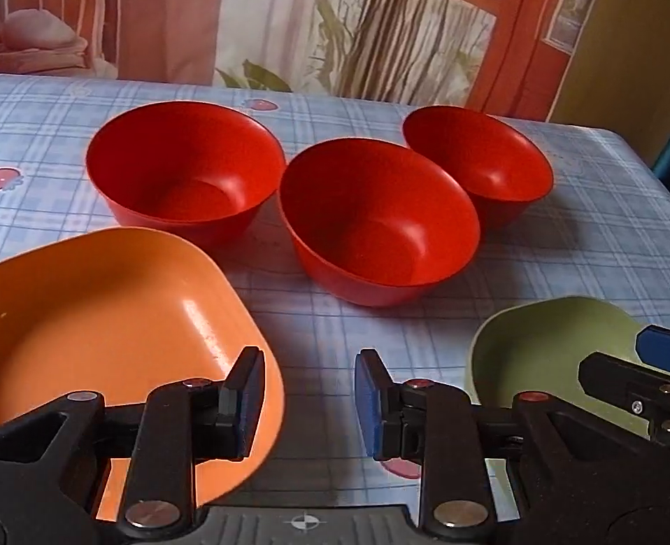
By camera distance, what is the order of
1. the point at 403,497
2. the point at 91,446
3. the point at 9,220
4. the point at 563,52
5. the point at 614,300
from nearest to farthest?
1. the point at 91,446
2. the point at 403,497
3. the point at 9,220
4. the point at 614,300
5. the point at 563,52

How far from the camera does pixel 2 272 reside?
208 millimetres

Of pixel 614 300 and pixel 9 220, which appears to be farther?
pixel 614 300

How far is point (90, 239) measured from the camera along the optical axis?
0.23 meters

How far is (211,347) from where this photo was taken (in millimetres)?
240

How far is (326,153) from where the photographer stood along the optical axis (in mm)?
301

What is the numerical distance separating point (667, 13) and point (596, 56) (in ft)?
0.38

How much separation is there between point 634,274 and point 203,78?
45.7cm

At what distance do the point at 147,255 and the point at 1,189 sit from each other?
14.0 centimetres

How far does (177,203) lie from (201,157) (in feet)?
0.12

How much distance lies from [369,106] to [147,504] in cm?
44.2

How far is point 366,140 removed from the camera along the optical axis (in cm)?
30.9

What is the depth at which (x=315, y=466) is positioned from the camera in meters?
0.22

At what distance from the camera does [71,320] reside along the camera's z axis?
0.761 ft

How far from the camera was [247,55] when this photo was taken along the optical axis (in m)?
0.50

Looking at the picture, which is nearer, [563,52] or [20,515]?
[20,515]

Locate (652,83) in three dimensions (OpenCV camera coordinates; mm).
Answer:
(411, -230, 549)

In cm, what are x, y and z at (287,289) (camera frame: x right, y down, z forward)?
(-2.6, 1.0, 29.0)

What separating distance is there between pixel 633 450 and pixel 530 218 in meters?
0.34

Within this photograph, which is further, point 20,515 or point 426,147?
point 426,147

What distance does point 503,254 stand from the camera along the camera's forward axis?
0.35 meters

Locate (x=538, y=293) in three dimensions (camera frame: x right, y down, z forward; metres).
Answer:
(0.135, 0.015, 0.331)

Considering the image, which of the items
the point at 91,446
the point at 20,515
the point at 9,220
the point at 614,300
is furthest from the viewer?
the point at 614,300
